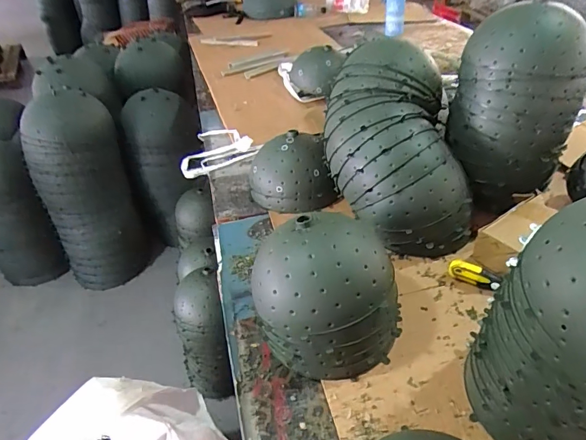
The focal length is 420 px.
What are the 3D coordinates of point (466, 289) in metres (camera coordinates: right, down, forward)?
(0.289, 0.115, 0.706)

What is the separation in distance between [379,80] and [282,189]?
28.9 cm

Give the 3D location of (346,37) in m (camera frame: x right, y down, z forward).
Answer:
(0.258, -0.874, 2.026)

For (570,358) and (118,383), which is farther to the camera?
(118,383)

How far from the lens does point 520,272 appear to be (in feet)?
1.407

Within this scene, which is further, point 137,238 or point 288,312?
point 137,238

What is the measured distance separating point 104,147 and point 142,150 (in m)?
0.208

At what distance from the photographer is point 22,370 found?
1.591 meters

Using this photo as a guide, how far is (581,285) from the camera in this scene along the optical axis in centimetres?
35.7

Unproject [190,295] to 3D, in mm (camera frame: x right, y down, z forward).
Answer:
(-285, 210, 1174)

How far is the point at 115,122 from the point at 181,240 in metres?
0.636

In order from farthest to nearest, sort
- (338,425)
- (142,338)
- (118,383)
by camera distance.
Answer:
(142,338), (118,383), (338,425)

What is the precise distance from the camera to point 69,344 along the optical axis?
71.33 inches

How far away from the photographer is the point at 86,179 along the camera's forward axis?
1.632 m

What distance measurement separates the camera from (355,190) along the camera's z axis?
2.500ft

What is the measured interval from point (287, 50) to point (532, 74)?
1272 millimetres

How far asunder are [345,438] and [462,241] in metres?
0.416

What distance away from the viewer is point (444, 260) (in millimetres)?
758

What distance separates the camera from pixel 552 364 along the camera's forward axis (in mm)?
396

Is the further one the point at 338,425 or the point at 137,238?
the point at 137,238

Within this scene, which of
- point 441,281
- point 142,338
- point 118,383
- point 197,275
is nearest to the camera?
point 441,281

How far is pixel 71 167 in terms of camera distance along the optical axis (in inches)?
63.36

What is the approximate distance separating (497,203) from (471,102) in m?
0.201
